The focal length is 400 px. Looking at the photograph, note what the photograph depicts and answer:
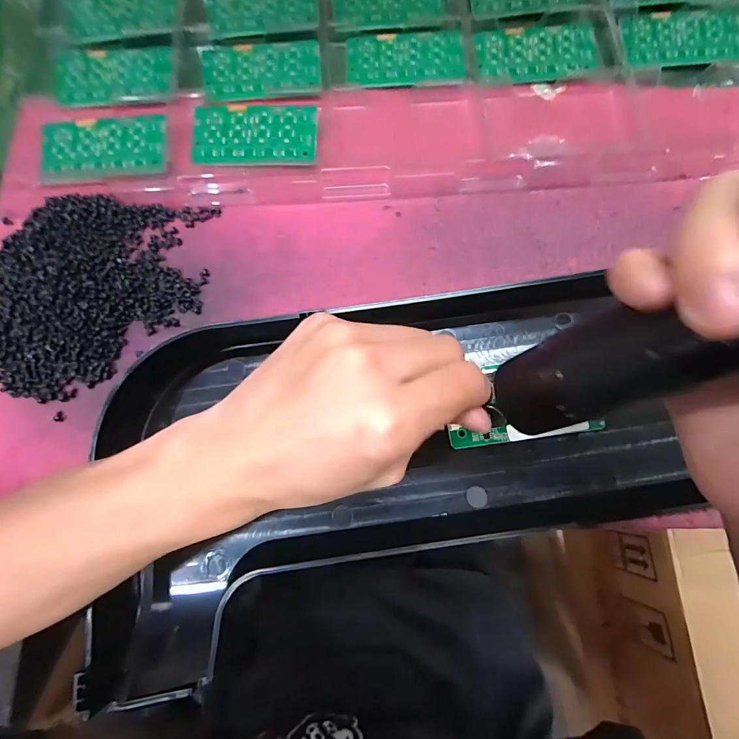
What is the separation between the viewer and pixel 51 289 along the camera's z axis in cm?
26.0

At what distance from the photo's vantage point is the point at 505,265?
0.281 m

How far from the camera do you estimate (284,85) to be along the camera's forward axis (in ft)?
1.033

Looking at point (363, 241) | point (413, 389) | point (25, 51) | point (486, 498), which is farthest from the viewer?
point (25, 51)

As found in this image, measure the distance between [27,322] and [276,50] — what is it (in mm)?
274

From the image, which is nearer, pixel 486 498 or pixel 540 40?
pixel 486 498

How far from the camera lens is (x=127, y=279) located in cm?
27.5

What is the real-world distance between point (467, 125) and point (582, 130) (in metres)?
0.088

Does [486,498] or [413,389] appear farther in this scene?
[486,498]

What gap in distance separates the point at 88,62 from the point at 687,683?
84.0 centimetres

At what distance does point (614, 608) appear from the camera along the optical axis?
56.4 centimetres

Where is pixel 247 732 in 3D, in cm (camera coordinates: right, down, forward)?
(-10.1, 30.2, 33.1)

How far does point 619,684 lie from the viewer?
21.84 inches

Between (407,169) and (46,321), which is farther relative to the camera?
(407,169)

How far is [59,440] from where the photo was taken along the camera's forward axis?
0.819 feet

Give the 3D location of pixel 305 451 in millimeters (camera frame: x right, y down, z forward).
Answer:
(-23, 29, 143)

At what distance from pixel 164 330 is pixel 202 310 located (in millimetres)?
28

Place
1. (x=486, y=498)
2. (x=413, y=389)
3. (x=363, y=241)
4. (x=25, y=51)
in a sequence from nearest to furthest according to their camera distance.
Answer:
(x=413, y=389)
(x=486, y=498)
(x=363, y=241)
(x=25, y=51)

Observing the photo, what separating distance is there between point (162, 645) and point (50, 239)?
265mm

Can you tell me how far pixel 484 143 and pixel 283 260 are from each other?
17.8 cm

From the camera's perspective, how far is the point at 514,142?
306 millimetres

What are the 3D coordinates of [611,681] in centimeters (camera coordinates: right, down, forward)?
(34.7, 44.7, 57.1)

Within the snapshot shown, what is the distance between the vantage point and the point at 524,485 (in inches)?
9.48
